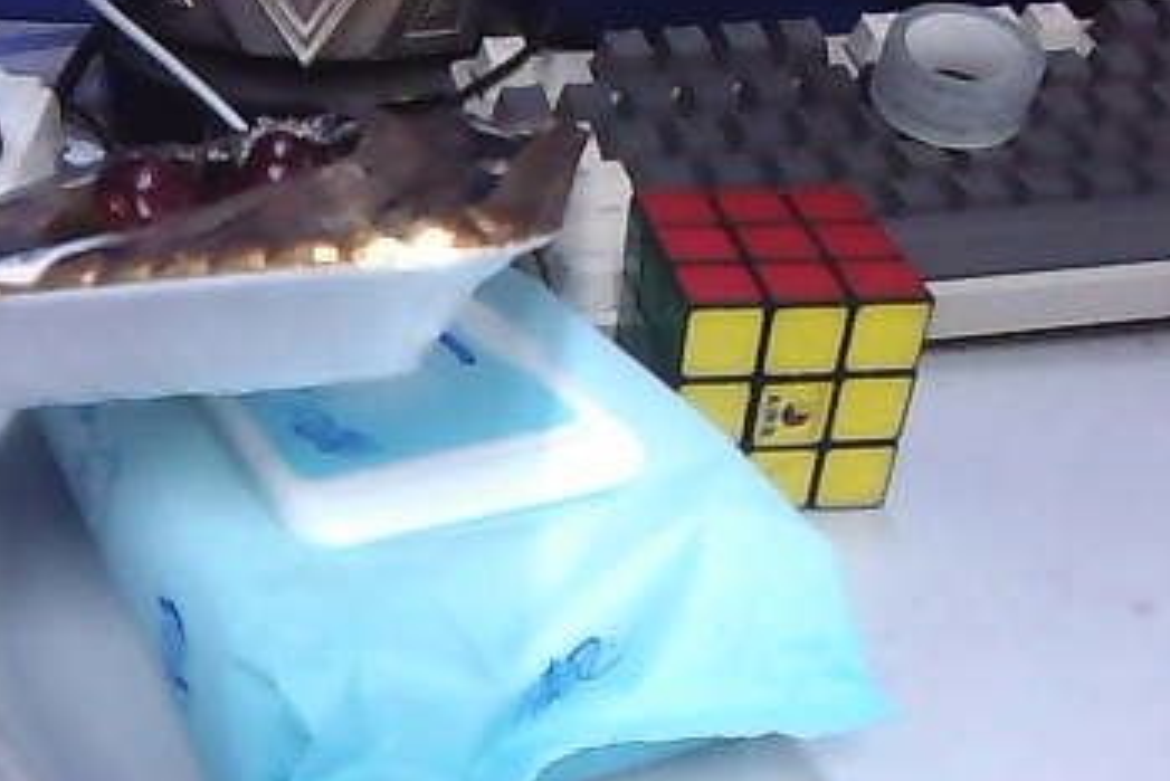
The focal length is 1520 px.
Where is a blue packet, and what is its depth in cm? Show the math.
Position in the image: (474, 598)
Opposite edges: (161, 666), (759, 468)
Apparent size = √((759 − 161)² + (666 − 468)²) = 630 px
Real size ≈ 11.4 cm
Distance = focal length × real size ÷ apparent size = 1520 × 11.4 ÷ 630 = 27.5 cm
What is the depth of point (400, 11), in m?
0.481
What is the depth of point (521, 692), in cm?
24.3
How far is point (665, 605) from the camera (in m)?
0.258
